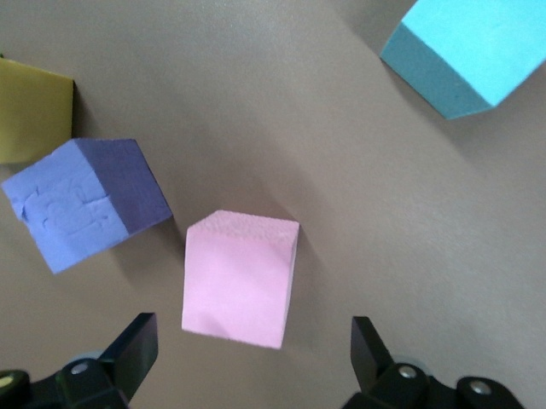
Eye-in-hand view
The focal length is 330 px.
<question>Relative to my gripper, is the small light blue cube at pixel (465, 53) on the left or the right?</question>
<answer>right</answer>
<question>The pink block at pixel (240, 255): how do the jaws need to move on all three axes to get there (cm)? Just the number. Use signs: + is right and up and forward.</question>
<answer>[-0.9, 3.5, 2.0]</answer>
<question>What advance is still needed to bring the fingertips level with the purple block at pixel (91, 193) (cm)? Just the number.</question>
<answer>2.7</answer>
<question>The gripper should point straight at the purple block at pixel (91, 193). How far must it move in each in-plane direction (cm)? Just the number. Positive means right and up.</question>
<answer>[-9.3, 6.8]</answer>
<question>Measure how far the small light blue cube at pixel (465, 53) sits above or below the gripper's centerline in the wrist view. Answer in cm. Just the number. Count up as positive.</question>
<answer>13.4</answer>
